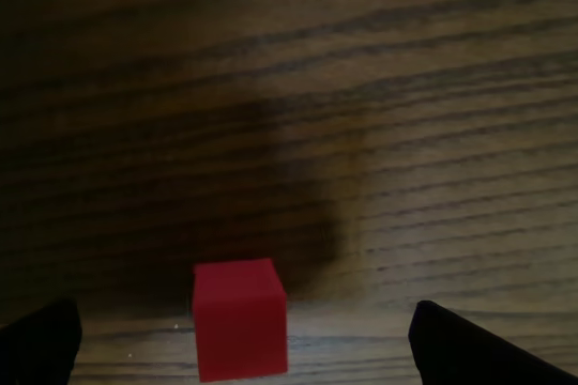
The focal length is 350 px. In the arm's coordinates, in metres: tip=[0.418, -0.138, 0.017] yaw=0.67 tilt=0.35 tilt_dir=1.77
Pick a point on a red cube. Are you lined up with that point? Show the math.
Red cube: pixel (240, 319)
Spot straight below the gripper: (241, 321)
Error right in the picture ≈ -0.001 m
Error up in the picture ≈ 0.002 m
Picture right, in the arm's axes = (cos(yaw), sin(yaw)) = (cos(0.67), sin(0.67)) = (0.784, 0.621)
Picture up, in the arm's axes = (-sin(yaw), cos(yaw)) = (-0.621, 0.784)
Move = error right × picture right + error up × picture up = -0.001 × (0.784, 0.621) + 0.002 × (-0.621, 0.784) = (-0.002, 0.001) m
New position = tip + move = (0.418, -0.138) + (-0.002, 0.001) = (0.416, -0.137) m
Distance to move = √((-0.002)² + 0.001²) = 0.002 m
Lined up (within 0.02 m)? 0.002 < 0.02, so yes
